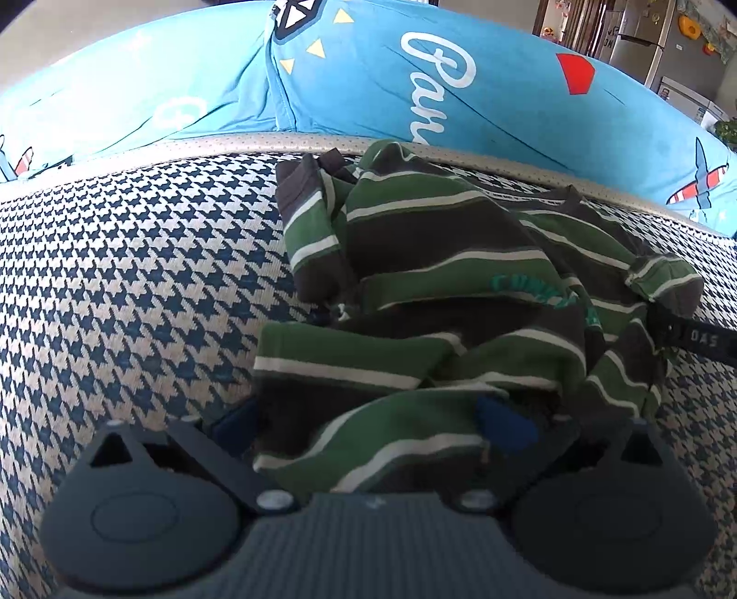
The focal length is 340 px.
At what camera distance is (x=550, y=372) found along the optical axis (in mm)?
165

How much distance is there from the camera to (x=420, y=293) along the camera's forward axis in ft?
0.62

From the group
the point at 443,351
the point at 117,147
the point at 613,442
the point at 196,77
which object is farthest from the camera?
the point at 117,147

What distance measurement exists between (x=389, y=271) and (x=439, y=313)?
3.9cm

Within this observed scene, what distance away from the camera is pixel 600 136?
0.32m

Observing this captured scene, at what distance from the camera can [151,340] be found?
178 mm

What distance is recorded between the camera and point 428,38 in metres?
0.26

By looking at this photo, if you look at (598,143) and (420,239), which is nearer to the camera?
(420,239)

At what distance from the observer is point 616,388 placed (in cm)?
17.1

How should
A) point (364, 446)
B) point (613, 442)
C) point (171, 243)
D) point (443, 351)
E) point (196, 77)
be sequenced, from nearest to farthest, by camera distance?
1. point (613, 442)
2. point (364, 446)
3. point (443, 351)
4. point (171, 243)
5. point (196, 77)

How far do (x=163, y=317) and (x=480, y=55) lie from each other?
0.38 m

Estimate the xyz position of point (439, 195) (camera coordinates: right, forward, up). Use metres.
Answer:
(0.042, 0.218, 0.082)

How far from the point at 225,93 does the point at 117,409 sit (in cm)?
32.1

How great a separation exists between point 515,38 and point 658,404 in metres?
0.38

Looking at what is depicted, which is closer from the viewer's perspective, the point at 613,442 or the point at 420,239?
the point at 613,442

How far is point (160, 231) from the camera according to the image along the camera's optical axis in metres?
0.23

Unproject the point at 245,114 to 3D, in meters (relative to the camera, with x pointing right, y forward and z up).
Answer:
(-0.139, 0.299, 0.217)

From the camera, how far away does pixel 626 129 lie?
1.005 ft

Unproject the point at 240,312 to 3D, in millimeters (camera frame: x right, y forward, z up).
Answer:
(-82, 197, 3)

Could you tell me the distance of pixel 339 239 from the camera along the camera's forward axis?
196mm

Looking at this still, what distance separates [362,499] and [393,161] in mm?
234

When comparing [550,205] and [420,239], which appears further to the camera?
[550,205]

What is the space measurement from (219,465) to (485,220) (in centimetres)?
20.6
